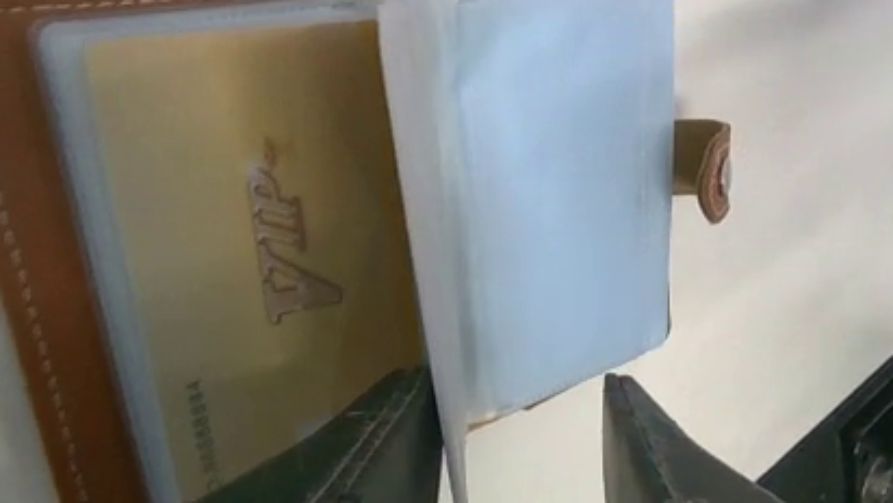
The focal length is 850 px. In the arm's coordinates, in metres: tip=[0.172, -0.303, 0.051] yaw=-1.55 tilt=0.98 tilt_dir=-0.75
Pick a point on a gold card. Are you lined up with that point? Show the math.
Gold card: at (246, 142)
Spot straight below the gripper: (378, 334)
Offset right in the image: about -0.026 m
Offset up in the image: about 0.042 m
Image right, in the arm's axes = (cos(yaw), sin(yaw)) = (cos(-1.55), sin(-1.55)) = (0.021, -1.000)
Image up, in the arm's axes = (-sin(yaw), cos(yaw)) = (1.000, 0.021)
Move = offset right * image right + offset up * image up = -0.026 * (0.021, -1.000) + 0.042 * (1.000, 0.021) = (0.041, 0.027) m
New position = tip + move = (0.172, -0.303) + (0.041, 0.027) = (0.213, -0.276) m
Length of the move = sqrt(0.041^2 + 0.027^2) = 0.049 m
Lined up (within 0.02 m)? 0.049 >= 0.02, so no
